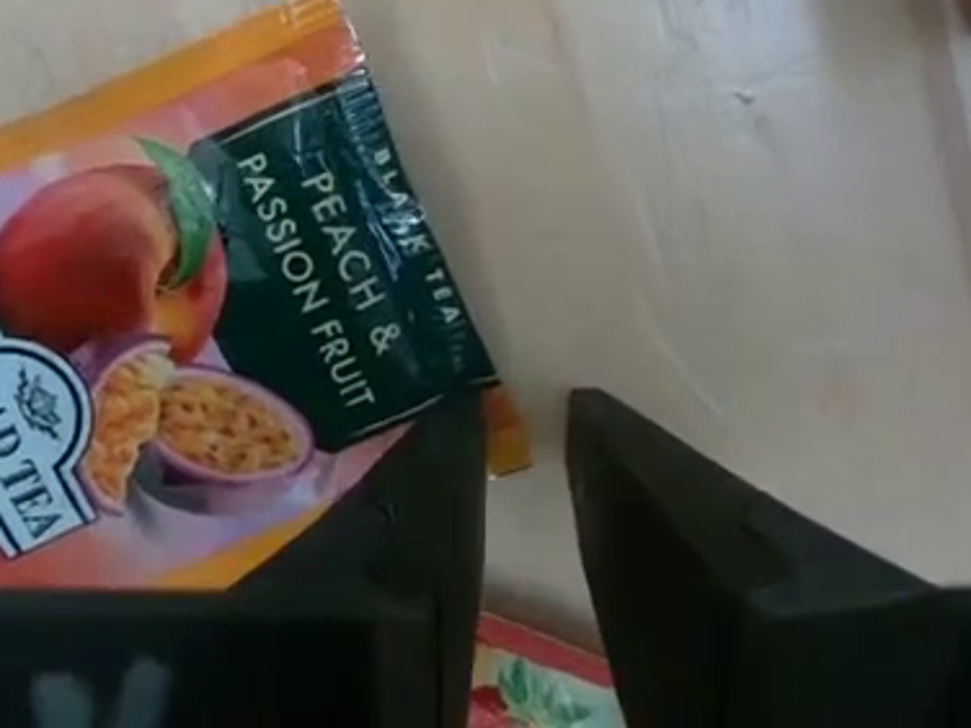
**Question:** Is the orange peach tea sachet seen at (135, 357) located at the right of the gripper, in this picture? Return a boolean.
**Answer:** False

**Question:** Is it an upward or downward move in the gripper's image to point at the orange peach tea sachet seen at (135, 357)?
**Answer:** Up.

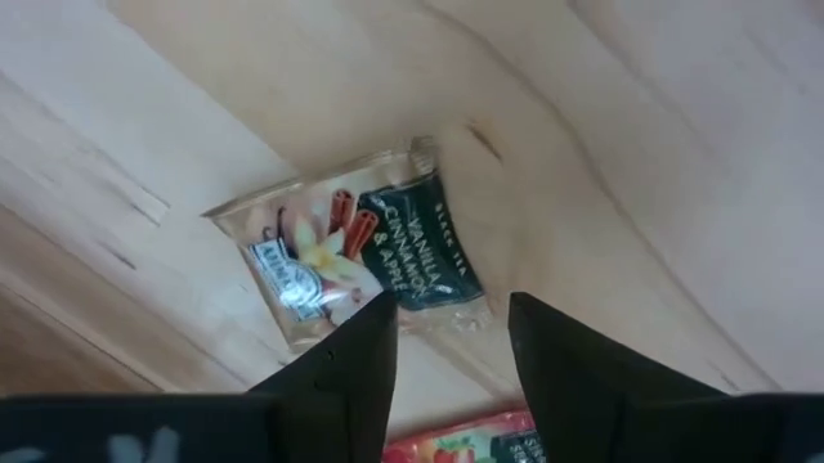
**Question:** Is the pale beige tea sachet seen at (354, 251) located at the right of the gripper, in this picture? Return a boolean.
**Answer:** False

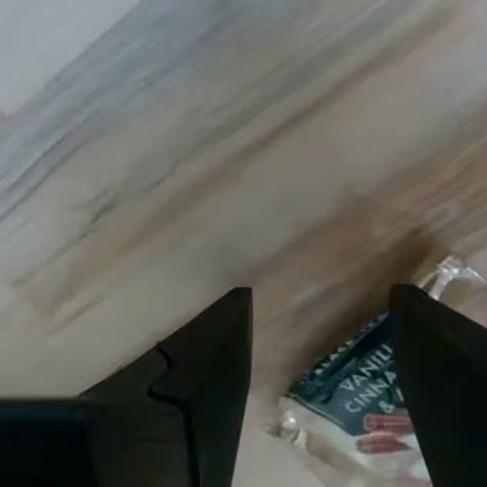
**Question:** Is the pale sachet seen at (374, 397) located at the right of the gripper, in this picture? Return a boolean.
**Answer:** True

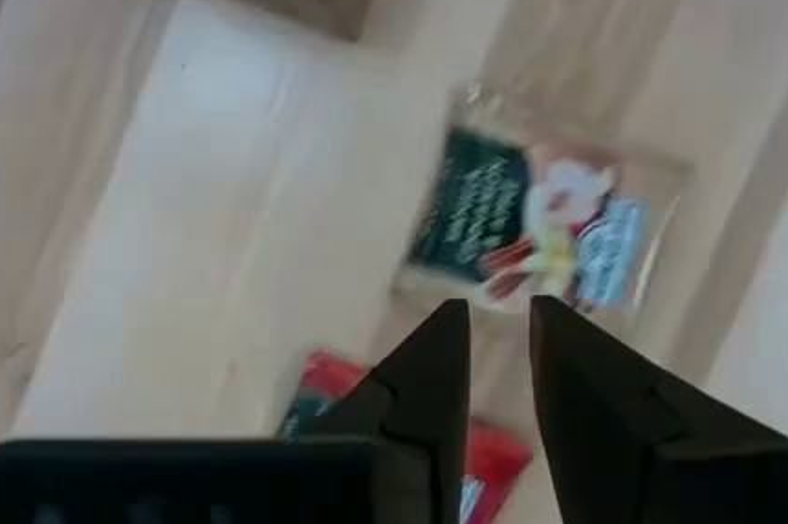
**Question:** Is the pale tea sachet seen at (537, 228) located at the right of the gripper, in this picture? Return a boolean.
**Answer:** True

